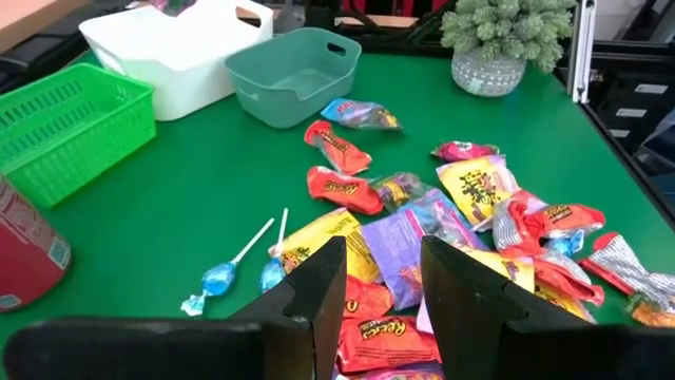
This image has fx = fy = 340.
- What's the camera-distance offset of the spot at pixel <292, 20> beyond the spot at pixel <459, 178>?
A) 12 cm B) 26 cm C) 125 cm D) 57 cm
- B
- nearer the camera? the spot at pixel <198, 64> or the spot at pixel <654, 309>
A) the spot at pixel <654, 309> B) the spot at pixel <198, 64>
- A
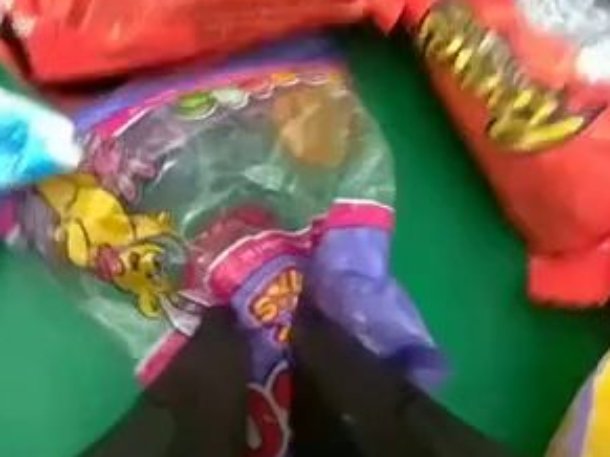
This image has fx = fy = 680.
- nearer the camera? the spot at pixel <212, 302> or the spot at pixel <514, 336>
A) the spot at pixel <514, 336> B) the spot at pixel <212, 302>
- B
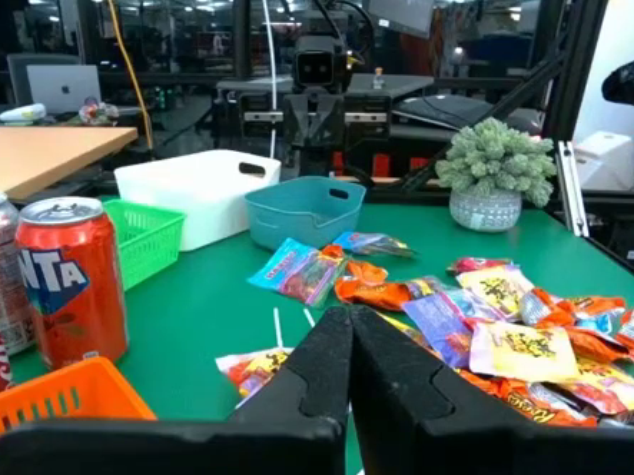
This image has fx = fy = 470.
- nearer the camera? the spot at pixel <206, 263> or the spot at pixel <42, 222>
A) the spot at pixel <42, 222> B) the spot at pixel <206, 263>
- A
